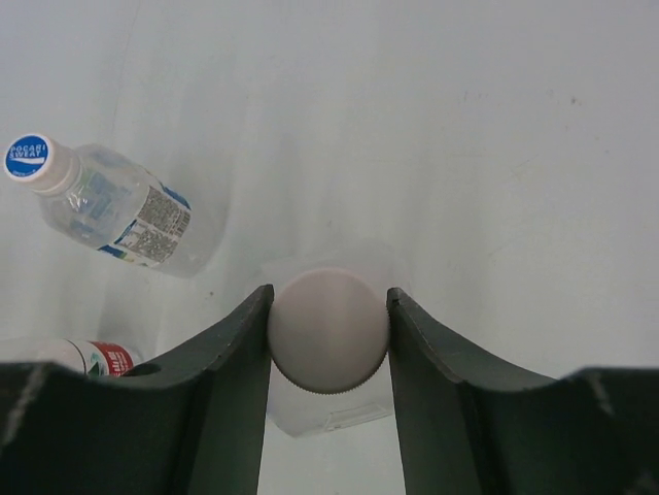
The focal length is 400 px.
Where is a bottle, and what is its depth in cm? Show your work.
Position in the image: (99, 198)
Edges: (86, 245), (131, 162)
Size in pixels = sqrt((131 - 86)^2 + (245 - 162)^2) = 94 px
Physical size: about 6.3 cm
Depth = focal length * physical size / size in pixels = 400 * 6.3 / 94 = 26.8 cm
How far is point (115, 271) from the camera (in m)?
0.406
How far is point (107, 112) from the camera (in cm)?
45.6
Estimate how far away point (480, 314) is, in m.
0.360
